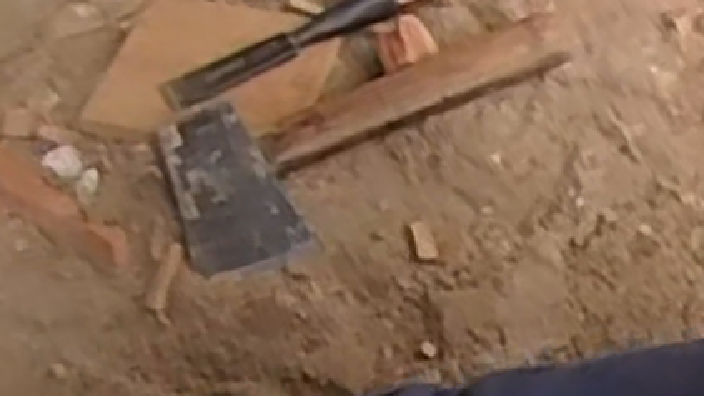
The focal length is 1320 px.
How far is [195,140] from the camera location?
762 millimetres

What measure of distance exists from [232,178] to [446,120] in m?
0.147

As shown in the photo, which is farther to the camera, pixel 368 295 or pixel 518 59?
pixel 518 59

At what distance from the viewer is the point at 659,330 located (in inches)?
27.37

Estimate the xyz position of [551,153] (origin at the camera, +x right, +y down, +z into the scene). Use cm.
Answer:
(12.3, -2.7, 81.6)

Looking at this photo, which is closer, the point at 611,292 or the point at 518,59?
the point at 611,292

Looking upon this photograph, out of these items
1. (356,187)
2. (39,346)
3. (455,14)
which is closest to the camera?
(39,346)

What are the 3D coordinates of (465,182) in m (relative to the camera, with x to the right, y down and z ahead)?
(0.068, -0.010, 0.802)

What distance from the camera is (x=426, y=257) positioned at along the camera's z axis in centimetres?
75.4

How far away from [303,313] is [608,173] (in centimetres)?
20.5

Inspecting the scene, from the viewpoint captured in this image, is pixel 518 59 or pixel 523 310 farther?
pixel 518 59

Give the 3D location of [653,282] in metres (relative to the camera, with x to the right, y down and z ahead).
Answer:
(0.162, 0.045, 0.715)

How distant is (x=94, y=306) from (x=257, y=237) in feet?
0.327

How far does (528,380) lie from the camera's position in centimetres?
38.3

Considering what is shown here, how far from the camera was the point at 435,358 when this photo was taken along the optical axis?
27.43 inches

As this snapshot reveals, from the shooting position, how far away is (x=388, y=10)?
859 millimetres

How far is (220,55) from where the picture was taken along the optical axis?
0.865m

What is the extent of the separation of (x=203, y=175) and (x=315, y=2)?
0.654ft

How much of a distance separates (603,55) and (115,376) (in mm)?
382

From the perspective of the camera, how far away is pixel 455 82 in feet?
2.662

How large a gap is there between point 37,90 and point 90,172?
94 mm

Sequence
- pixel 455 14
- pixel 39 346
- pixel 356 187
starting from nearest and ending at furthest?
pixel 39 346 → pixel 356 187 → pixel 455 14

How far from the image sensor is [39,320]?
0.726 meters
